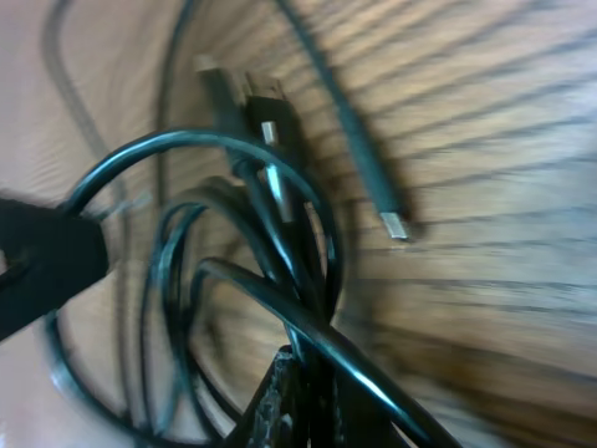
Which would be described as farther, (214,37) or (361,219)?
(214,37)

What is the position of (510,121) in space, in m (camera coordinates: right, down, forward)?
(0.045, -0.022, 0.081)

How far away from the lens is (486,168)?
0.09 meters

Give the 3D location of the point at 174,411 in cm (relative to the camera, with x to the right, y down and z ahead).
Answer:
(-6.1, 9.4, 20.7)

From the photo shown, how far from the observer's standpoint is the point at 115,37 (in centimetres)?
25.0

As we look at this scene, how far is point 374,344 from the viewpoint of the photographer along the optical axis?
4.31 inches

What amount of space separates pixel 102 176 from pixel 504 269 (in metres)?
0.10

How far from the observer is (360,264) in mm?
113

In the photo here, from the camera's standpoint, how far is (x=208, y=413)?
0.17 meters

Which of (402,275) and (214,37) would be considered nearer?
(402,275)

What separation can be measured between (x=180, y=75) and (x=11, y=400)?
2.056ft

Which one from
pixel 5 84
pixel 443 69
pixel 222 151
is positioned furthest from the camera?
pixel 5 84

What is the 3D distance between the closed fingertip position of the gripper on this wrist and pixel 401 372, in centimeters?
2.2

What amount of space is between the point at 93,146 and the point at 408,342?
0.865ft

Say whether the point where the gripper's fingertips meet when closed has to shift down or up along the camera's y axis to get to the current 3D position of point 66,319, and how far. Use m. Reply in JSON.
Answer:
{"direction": "down", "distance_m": 0.048}

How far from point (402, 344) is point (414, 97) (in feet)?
0.21

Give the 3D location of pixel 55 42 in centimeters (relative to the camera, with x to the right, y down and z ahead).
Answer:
(-20.6, -15.4, 35.6)

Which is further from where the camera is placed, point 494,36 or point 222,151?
point 222,151

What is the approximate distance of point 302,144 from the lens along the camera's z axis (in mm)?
128

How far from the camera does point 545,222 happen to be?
0.08m

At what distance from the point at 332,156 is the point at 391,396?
71 mm

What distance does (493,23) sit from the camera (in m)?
0.08

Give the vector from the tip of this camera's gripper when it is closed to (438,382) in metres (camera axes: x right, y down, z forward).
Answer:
(0.027, 0.004, 0.001)

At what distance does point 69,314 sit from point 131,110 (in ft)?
0.70

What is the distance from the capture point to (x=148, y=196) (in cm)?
21.7

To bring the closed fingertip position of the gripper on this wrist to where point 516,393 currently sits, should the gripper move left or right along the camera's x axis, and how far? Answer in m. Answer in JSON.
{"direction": "right", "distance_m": 0.039}

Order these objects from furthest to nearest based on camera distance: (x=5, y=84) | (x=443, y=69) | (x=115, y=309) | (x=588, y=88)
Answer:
(x=5, y=84)
(x=115, y=309)
(x=443, y=69)
(x=588, y=88)
